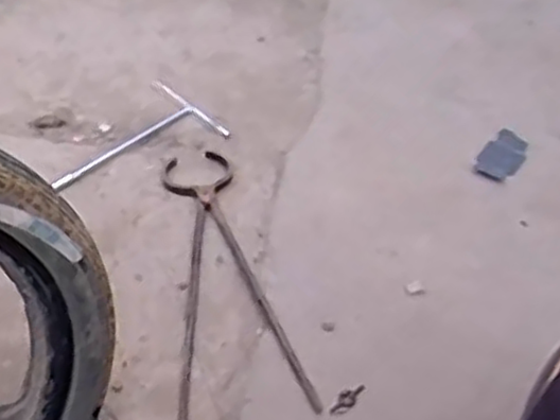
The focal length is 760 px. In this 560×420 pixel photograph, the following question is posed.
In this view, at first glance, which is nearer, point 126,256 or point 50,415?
point 50,415

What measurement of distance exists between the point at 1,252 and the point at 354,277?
22.08 inches

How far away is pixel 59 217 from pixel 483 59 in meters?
0.981

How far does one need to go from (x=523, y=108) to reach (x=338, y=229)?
406 mm

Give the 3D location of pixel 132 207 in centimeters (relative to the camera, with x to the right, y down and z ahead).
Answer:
(-22.4, -0.4, 114.1)

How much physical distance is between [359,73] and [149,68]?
0.369 m

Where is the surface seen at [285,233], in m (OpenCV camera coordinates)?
(0.007, 0.034, 1.107)

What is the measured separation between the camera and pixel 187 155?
4.039ft

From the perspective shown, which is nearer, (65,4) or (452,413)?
(452,413)

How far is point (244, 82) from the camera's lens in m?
1.319

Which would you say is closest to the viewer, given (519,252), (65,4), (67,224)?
(67,224)

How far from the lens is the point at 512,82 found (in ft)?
4.439

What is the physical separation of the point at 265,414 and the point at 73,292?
33.5cm

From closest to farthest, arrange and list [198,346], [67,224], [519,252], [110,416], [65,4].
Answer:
[67,224]
[110,416]
[198,346]
[519,252]
[65,4]

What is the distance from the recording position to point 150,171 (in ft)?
3.871

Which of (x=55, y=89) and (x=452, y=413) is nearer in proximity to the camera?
(x=452, y=413)

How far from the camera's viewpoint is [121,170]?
1.159m

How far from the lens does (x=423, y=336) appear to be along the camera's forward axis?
0.997 meters

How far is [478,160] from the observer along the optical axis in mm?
1209

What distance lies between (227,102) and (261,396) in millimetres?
558

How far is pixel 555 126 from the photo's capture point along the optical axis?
126.2 cm

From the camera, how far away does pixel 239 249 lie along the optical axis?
3.544 feet

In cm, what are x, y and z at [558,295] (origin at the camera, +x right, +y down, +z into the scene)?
(36.4, 11.2, 105.2)
